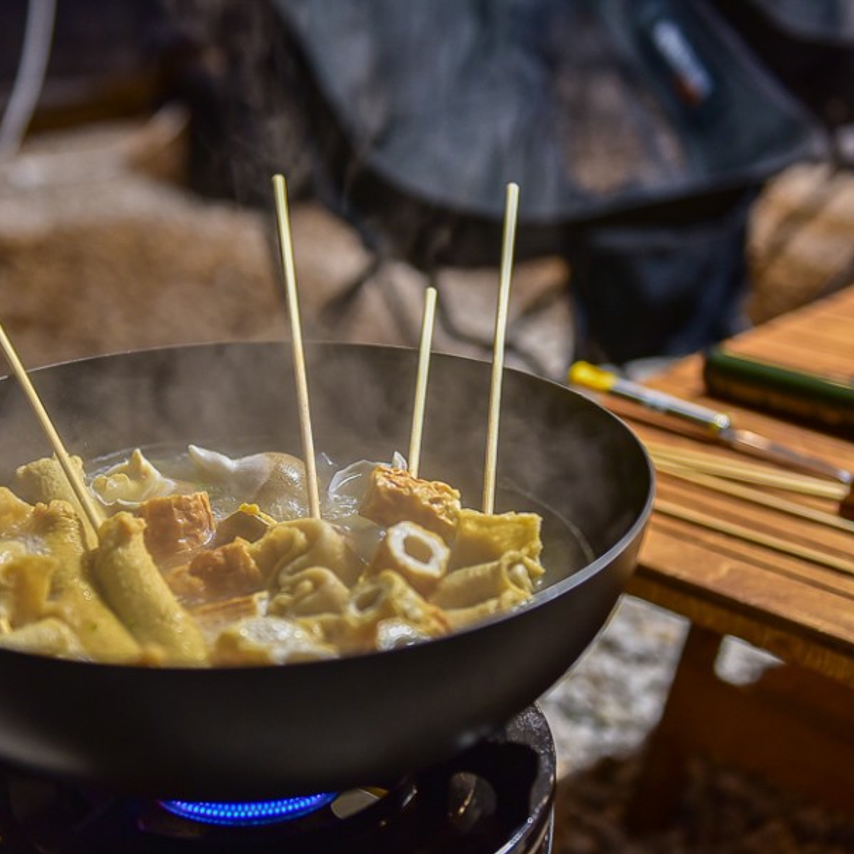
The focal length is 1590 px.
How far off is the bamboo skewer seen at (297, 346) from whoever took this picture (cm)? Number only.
60
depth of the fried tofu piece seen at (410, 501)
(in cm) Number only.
58
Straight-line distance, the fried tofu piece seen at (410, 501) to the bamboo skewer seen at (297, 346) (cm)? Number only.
8
